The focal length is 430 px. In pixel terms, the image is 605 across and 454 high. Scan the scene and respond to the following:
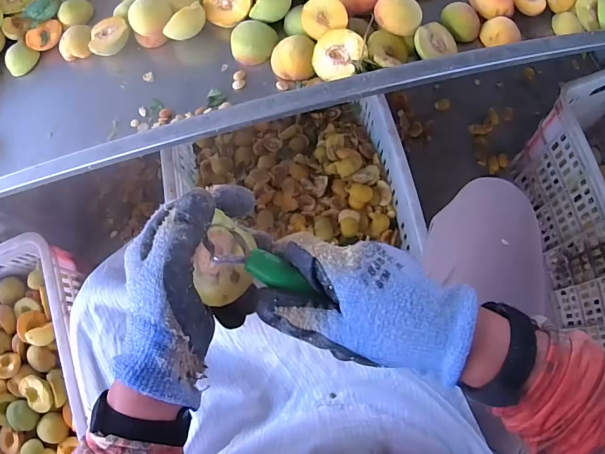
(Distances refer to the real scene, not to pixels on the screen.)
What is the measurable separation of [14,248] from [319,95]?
1.754 feet

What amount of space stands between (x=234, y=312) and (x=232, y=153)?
53.2 centimetres

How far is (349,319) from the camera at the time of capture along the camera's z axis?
0.241 m

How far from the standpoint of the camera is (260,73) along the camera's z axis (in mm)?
519

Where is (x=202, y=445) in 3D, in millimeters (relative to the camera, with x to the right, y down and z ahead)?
(-88, 223, 393)

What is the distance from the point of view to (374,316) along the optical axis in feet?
0.773

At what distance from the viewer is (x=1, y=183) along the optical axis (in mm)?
441

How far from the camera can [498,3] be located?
0.499 m

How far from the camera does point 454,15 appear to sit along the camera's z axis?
1.662 ft

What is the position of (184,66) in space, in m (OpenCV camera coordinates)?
(-0.150, -0.216, 0.535)

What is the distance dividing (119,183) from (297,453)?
0.792 meters

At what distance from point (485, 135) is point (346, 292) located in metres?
0.832

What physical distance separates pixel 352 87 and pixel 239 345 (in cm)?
29.6

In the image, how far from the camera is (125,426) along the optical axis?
23.7cm

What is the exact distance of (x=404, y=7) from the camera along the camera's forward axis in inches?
18.45

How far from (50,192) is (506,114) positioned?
1.101 m

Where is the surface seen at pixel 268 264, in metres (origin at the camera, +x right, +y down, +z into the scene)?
(-0.021, 0.023, 0.268)

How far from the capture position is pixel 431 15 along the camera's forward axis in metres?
0.527
